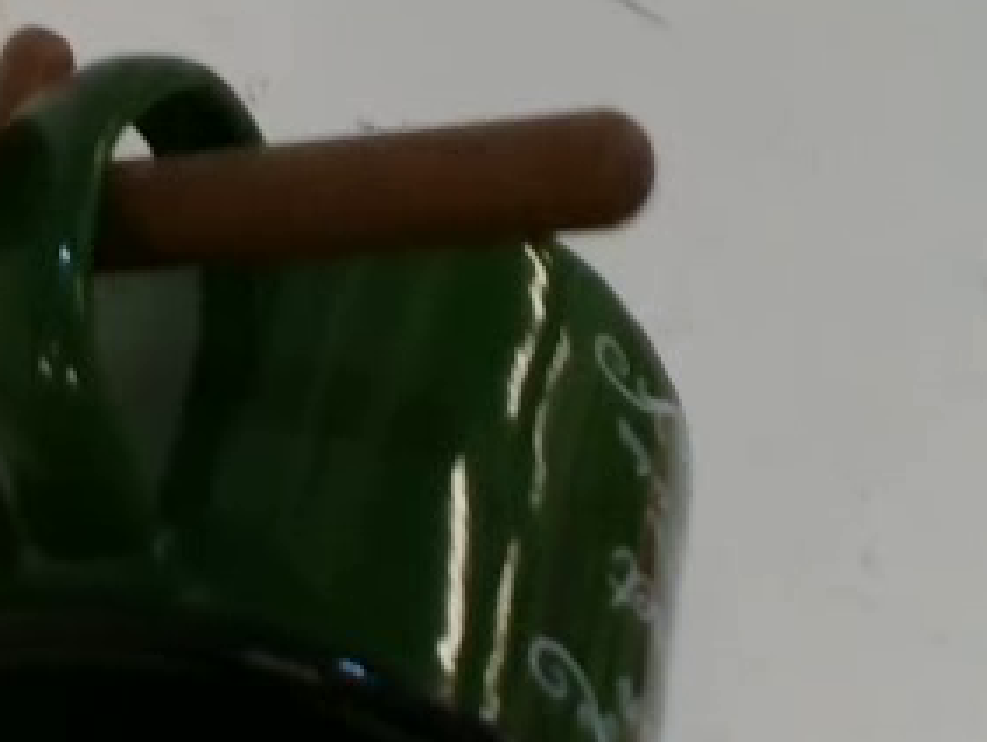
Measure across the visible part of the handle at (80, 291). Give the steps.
Actual size ~ 4.5 cm
Edges: (19, 531), (140, 59)
Size in pixels = sqrt((140 - 19)**2 + (531 - 59)**2) = 487 px
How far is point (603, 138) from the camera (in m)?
0.16
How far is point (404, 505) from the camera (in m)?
0.19
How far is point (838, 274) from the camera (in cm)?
56.7
